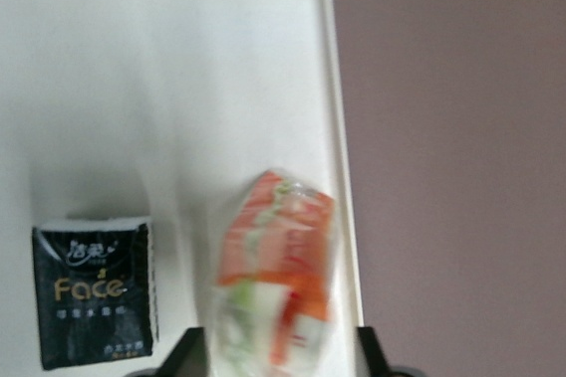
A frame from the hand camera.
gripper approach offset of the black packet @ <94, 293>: 0.038m
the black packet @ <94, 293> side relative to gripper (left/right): Left
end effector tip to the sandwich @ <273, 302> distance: 0.019m
